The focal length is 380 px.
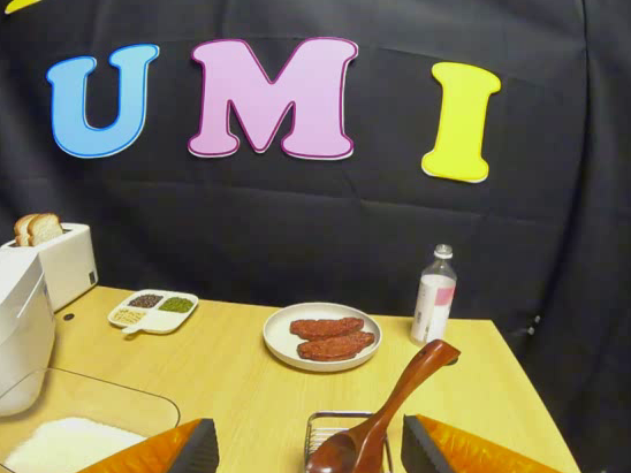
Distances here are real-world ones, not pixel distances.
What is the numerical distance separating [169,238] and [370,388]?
0.568m

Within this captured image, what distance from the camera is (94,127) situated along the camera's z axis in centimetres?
70.9

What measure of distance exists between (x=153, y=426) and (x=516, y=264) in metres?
0.866

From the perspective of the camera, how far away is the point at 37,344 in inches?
14.89

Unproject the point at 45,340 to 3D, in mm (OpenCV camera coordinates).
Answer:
(-394, 163, 412)

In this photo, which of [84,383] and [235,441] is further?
[84,383]

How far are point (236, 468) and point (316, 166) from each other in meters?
0.636

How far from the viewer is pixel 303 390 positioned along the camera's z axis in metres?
0.470

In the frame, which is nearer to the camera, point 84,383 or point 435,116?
point 84,383

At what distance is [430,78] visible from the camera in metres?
0.716

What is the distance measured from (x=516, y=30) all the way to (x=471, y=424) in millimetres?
960

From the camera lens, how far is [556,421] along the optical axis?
2.253ft

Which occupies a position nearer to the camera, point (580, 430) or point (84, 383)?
point (84, 383)

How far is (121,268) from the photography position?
80.5 centimetres

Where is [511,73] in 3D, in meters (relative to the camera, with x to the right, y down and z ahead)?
(0.466, -0.452, 0.712)

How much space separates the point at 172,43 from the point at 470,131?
2.291ft

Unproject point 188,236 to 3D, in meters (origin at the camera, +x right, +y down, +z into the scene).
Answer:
(-0.283, -0.003, 0.791)

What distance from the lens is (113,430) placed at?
33.1cm

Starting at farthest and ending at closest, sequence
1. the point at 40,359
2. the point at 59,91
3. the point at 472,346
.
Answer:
the point at 59,91 → the point at 472,346 → the point at 40,359

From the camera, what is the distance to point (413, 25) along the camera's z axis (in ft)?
2.244

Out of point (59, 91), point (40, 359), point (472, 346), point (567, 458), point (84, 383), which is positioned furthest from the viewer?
point (59, 91)

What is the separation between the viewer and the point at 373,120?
738mm

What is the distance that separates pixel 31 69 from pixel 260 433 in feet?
3.416
